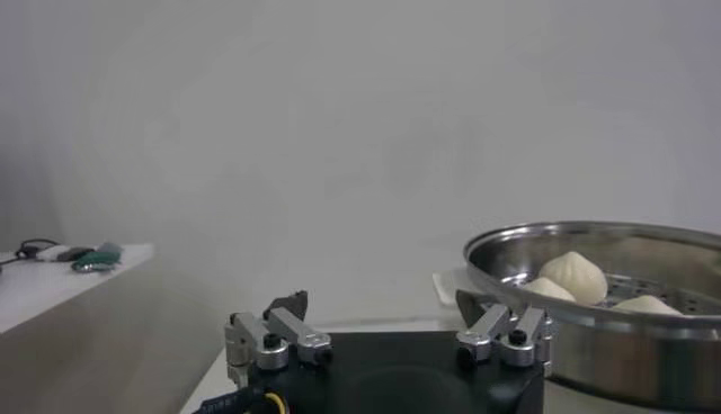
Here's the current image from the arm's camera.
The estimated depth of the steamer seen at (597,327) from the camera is 26.9 centimetres.
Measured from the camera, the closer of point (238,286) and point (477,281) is point (477,281).
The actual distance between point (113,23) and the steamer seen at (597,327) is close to 80.1 centimetres.
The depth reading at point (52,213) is 68.8 centimetres.
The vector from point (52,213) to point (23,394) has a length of 39.1 centimetres.
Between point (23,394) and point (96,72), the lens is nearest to point (96,72).
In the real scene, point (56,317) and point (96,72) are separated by 48.3 centimetres, point to point.
